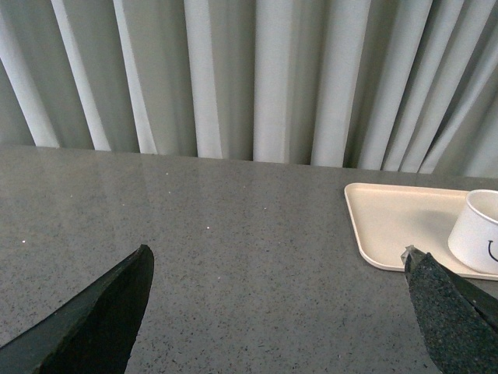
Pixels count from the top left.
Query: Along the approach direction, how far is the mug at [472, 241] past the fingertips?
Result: The forward offset of the mug at [472, 241] from the gripper's fingertips along the approach axis is 235mm.
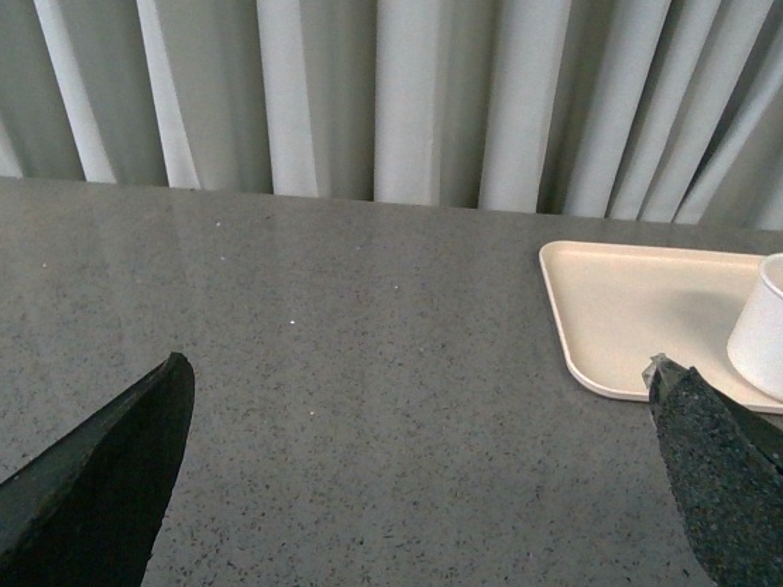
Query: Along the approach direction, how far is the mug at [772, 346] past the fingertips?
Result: The forward offset of the mug at [772, 346] from the gripper's fingertips along the approach axis is 235mm.
